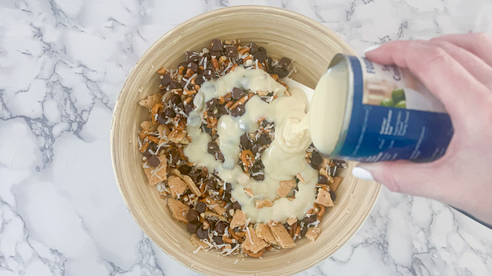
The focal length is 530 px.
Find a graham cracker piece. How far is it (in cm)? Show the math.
Location: (157, 171)
Edge pixels: (149, 183), (165, 156)
Span in pixels = sqrt((165 - 149)^2 + (183 - 156)^2) = 31 px
Physical span: about 2.6 cm
Distance from the camera = focal length * physical span / span in pixels = 530 * 2.6 / 31 = 44.5 cm
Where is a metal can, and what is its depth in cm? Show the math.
Location: (379, 114)
Edge pixels: (315, 94), (451, 137)
Span in pixels = sqrt((451 - 315)^2 + (137 - 94)^2) = 143 px
Physical span: about 8.4 cm
Distance from the camera = focal length * physical span / span in pixels = 530 * 8.4 / 143 = 31.1 cm
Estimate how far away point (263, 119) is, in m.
0.460
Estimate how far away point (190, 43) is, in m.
0.451
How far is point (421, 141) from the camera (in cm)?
31.1
